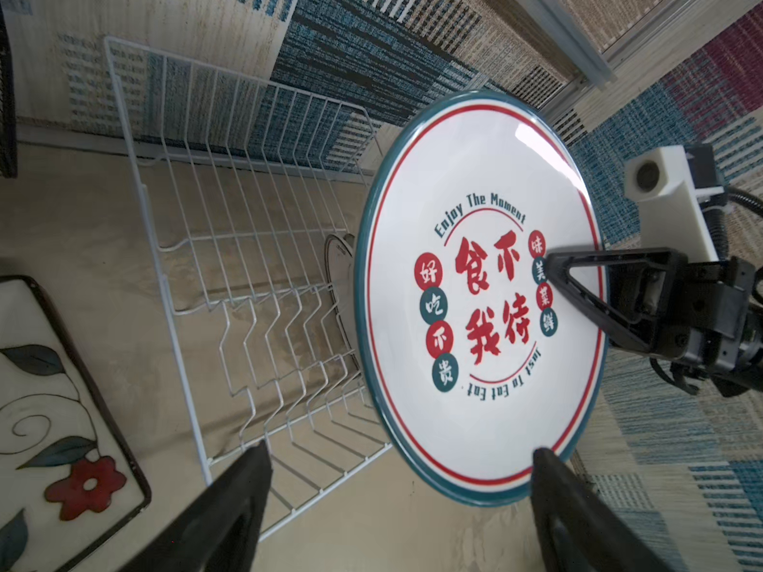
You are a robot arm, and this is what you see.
Compared with the jaws, the square flowered plate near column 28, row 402 is off to the left.
The axial distance from the jaws to the square flowered plate is 0.117 meters.
